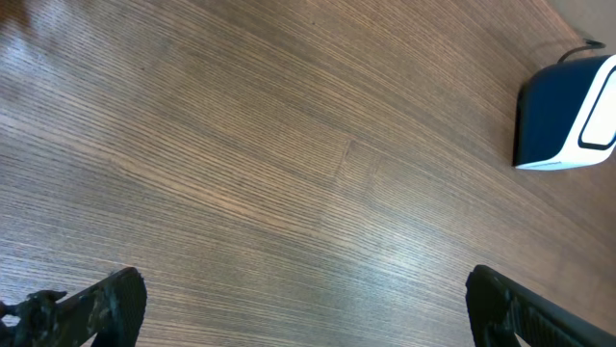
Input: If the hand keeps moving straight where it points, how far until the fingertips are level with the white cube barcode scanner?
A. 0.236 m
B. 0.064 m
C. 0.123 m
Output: A.
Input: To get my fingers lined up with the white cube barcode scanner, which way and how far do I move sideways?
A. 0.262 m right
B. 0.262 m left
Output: A.
